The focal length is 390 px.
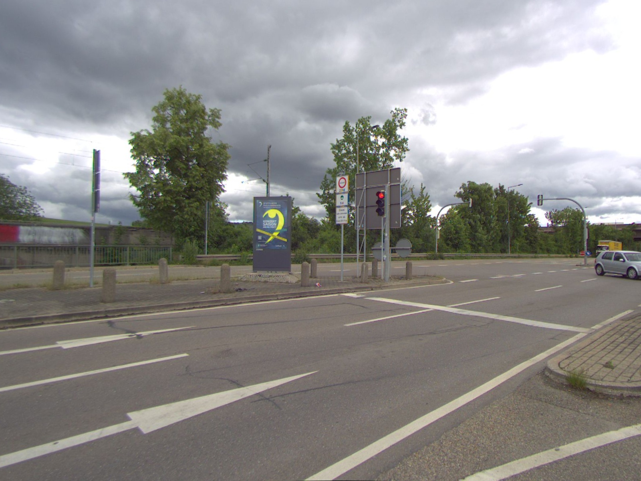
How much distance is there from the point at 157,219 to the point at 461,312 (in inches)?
837

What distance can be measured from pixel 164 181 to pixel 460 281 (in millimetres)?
17720

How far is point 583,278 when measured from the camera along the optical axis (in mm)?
17274

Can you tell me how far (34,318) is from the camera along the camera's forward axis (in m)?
7.20

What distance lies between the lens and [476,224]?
53.8 meters

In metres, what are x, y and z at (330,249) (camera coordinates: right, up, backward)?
(0.88, -0.67, -32.58)

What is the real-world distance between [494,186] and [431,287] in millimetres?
55187

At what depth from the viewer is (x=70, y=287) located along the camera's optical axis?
34.6 ft

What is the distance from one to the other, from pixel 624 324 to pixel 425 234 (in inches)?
1495

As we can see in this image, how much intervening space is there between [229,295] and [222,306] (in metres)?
0.87

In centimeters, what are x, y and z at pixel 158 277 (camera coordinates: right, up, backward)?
(-500, -111, -1256)

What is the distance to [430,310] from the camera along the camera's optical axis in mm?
8592

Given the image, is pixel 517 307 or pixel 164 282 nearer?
pixel 517 307

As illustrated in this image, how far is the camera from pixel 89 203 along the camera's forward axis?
453 inches

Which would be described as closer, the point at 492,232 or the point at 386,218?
the point at 386,218

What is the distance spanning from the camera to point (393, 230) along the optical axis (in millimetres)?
41080

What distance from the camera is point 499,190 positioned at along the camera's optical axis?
61.6 m

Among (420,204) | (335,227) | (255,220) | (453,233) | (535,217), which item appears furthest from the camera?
(535,217)

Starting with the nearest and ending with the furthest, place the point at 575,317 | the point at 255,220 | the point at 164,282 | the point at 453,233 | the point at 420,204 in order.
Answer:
the point at 575,317, the point at 164,282, the point at 255,220, the point at 420,204, the point at 453,233

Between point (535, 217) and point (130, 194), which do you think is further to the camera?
point (535, 217)

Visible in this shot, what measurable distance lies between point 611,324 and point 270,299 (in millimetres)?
7123

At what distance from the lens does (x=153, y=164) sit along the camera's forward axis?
78.6 ft

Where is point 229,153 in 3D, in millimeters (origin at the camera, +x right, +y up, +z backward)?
(-5751, 5315, -25436)
